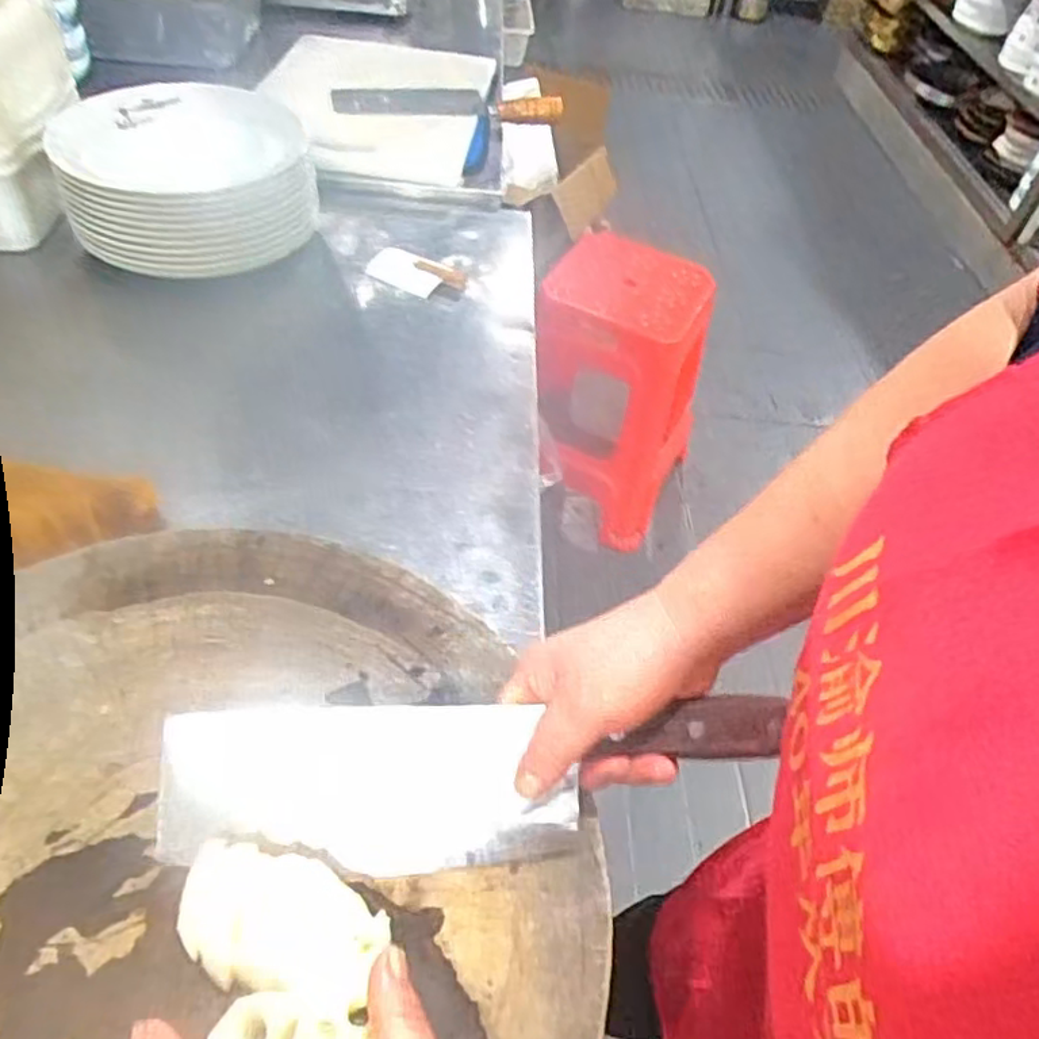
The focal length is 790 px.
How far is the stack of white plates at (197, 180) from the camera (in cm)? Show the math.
Edges: (54, 180), (316, 180)
Real size ≈ 28.7 cm
Size in the image = 316 − 54 = 262 px
Depth = focal length × real size ÷ size in the image = 790 × 28.7 ÷ 262 = 86.5 cm
